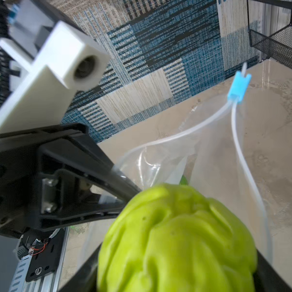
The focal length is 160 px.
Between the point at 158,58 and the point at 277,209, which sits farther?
the point at 158,58

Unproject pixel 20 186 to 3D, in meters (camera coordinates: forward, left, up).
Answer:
(0.131, 0.084, -0.026)

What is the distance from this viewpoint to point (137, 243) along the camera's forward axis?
0.196 feet

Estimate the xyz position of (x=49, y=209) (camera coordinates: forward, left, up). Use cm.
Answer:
(13.8, 7.0, -4.4)

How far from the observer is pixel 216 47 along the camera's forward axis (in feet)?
1.676

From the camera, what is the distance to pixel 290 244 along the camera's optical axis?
0.692ft

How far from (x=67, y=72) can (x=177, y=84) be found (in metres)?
0.525

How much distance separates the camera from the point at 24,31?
0.362 feet

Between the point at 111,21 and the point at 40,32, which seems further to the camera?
the point at 111,21

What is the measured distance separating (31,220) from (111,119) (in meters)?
0.534

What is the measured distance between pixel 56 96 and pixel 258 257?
157 millimetres

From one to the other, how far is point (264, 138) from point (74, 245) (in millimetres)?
478

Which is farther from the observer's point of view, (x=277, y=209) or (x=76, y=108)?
(x=76, y=108)

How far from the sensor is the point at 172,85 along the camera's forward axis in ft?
1.917

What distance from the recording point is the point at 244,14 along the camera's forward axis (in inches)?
17.97

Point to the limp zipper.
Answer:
[237, 141]

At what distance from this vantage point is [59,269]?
383 millimetres

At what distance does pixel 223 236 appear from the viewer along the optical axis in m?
0.058
